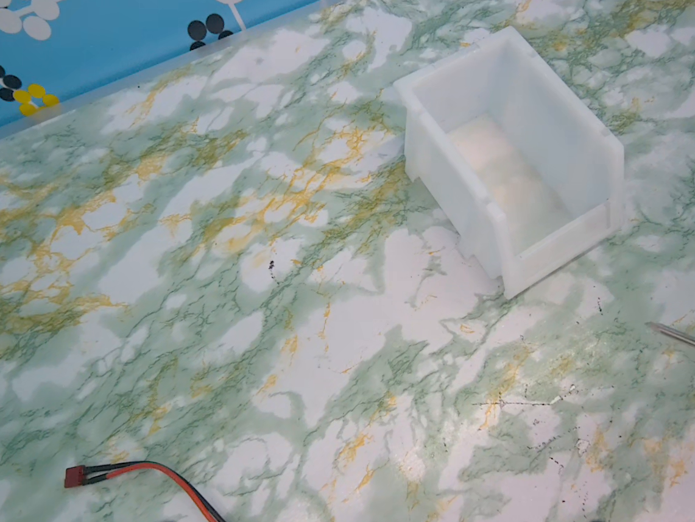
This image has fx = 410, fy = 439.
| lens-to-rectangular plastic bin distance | 39.7 cm |
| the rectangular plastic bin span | 18.7 cm |
